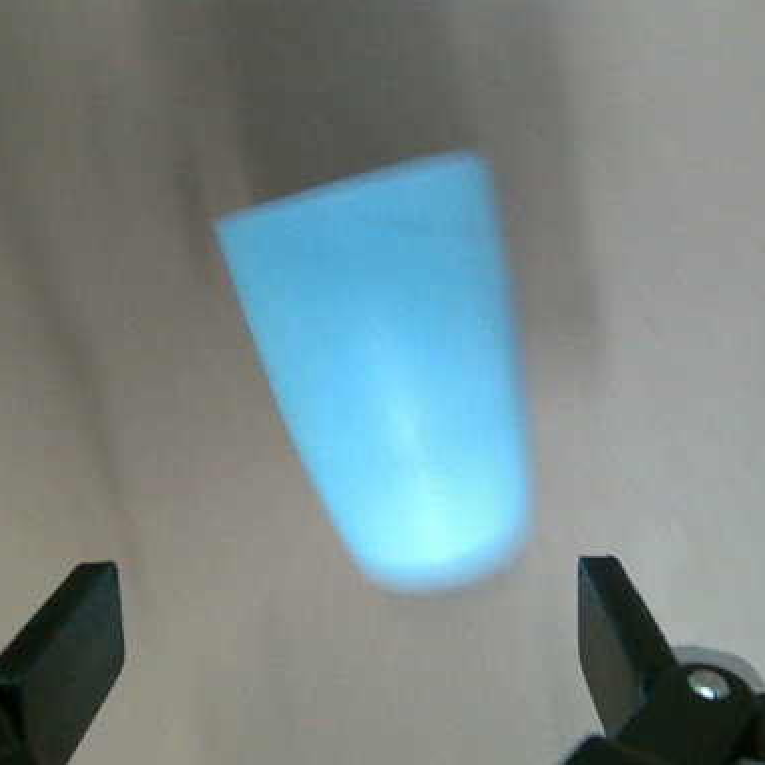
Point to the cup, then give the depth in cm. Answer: (388, 386), 19.2 centimetres
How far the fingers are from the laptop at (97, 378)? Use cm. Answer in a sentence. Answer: No laptop in view, so I can't say.
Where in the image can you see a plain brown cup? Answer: I don't see a plain brown cup.
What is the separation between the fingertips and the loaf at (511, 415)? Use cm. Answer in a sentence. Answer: I can't see the loaf here.
